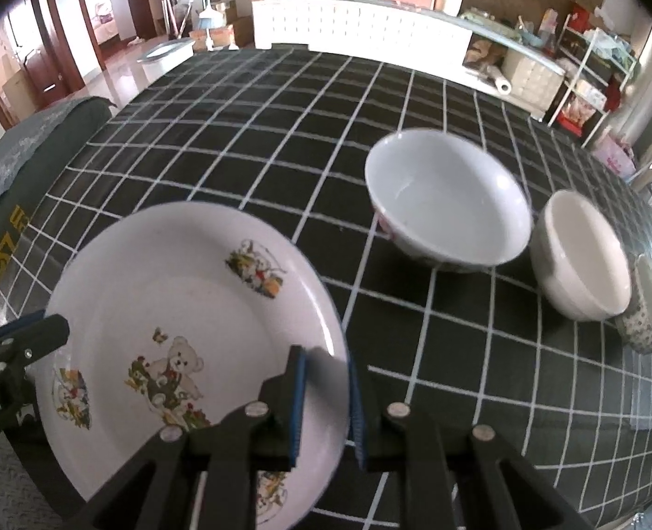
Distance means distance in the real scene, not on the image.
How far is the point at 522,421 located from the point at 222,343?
0.207 metres

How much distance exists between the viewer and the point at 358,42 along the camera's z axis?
1.179 meters

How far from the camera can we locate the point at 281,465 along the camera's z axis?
2.39 inches

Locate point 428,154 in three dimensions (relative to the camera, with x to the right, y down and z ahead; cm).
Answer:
(7.6, -8.3, 19.1)

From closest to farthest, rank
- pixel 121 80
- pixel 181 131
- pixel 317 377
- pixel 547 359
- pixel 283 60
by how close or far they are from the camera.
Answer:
1. pixel 317 377
2. pixel 547 359
3. pixel 181 131
4. pixel 283 60
5. pixel 121 80

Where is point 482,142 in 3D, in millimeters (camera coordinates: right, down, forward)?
(187, -150, 280)

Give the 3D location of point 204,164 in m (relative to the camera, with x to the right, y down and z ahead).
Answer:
(-0.114, -0.096, 0.238)

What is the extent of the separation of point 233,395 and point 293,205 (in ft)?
0.473

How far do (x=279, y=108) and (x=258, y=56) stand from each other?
203mm

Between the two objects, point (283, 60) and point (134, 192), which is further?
point (283, 60)

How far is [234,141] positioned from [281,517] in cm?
29.5

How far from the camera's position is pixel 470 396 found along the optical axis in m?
0.152

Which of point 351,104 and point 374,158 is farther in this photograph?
point 351,104

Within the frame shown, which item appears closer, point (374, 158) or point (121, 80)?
point (374, 158)

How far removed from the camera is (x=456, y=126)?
0.952ft

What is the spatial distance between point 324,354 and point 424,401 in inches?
3.34

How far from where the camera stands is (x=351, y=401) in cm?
9.6

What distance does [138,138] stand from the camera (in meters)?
0.266

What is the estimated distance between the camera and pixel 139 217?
0.134 metres

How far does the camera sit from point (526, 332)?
173mm

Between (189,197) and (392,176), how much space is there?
0.165 metres

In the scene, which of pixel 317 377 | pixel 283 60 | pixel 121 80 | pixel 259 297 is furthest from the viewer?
pixel 121 80

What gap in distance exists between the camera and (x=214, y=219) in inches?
5.51
